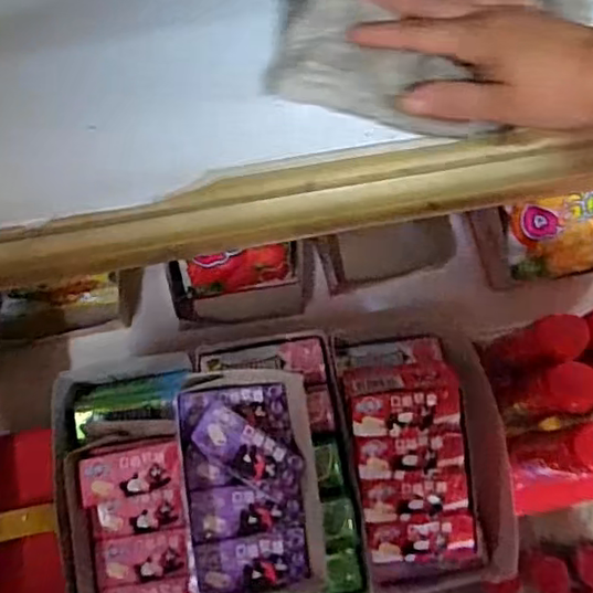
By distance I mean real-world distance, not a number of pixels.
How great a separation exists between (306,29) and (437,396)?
0.758 ft

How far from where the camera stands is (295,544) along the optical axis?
41.7 cm

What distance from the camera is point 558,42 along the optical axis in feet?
1.081

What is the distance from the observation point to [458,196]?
385mm

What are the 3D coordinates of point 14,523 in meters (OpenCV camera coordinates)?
(-0.185, 0.148, 0.466)

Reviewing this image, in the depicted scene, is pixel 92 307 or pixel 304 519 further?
pixel 92 307

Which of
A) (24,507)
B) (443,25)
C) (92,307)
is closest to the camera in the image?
(443,25)

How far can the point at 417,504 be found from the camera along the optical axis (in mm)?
442

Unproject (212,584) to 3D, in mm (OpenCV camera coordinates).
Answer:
(-46, 157, 397)

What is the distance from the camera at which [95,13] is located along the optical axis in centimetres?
39.0

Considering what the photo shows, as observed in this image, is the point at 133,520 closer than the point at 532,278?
Yes

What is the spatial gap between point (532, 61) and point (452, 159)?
2.56 inches

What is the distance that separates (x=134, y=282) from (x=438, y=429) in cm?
30.1

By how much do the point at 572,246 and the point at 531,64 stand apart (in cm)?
30.5

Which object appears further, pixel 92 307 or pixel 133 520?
pixel 92 307

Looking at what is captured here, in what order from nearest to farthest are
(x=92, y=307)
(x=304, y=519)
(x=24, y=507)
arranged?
1. (x=304, y=519)
2. (x=24, y=507)
3. (x=92, y=307)

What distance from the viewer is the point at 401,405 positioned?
428 mm

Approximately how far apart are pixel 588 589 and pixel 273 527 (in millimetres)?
326

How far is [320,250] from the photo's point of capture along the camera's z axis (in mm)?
628

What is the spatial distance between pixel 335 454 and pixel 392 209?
0.540 ft

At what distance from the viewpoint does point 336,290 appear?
616mm

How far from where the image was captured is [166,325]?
0.586m

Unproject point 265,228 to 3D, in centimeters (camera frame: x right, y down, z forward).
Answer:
(-1.7, -3.8, 37.7)
